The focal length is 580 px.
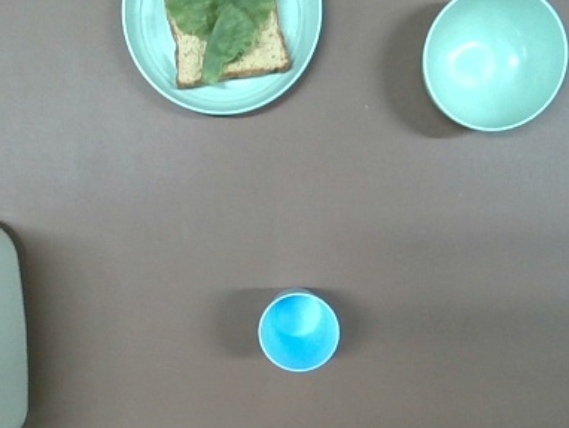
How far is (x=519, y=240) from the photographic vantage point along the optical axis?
0.64m

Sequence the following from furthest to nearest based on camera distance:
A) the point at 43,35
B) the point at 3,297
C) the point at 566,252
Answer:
the point at 566,252 → the point at 43,35 → the point at 3,297

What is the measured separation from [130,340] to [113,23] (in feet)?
1.11

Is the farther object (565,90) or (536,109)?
(565,90)

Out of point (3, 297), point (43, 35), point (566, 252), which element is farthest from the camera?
point (566, 252)

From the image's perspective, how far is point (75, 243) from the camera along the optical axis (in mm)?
614

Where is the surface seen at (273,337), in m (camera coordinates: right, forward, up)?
(-0.012, 0.596, -0.129)

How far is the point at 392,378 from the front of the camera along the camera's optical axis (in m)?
0.64

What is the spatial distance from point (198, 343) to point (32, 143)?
28.1cm

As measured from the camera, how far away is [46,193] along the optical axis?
1.997 feet

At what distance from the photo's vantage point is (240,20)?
57.1 cm

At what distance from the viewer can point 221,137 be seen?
61.6 cm

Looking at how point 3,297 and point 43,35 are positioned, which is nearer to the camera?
point 3,297

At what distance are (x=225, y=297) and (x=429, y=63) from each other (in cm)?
31.8

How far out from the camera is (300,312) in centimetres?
61.4

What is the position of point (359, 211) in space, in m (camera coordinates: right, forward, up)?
(0.079, 0.628, 0.002)

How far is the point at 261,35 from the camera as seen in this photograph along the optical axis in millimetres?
586

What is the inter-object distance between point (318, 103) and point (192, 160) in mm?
144

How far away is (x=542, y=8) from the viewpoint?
22.62 inches

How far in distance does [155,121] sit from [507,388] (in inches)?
19.07

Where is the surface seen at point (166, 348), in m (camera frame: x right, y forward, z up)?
(-0.132, 0.626, -0.149)

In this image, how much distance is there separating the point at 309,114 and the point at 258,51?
8.3cm
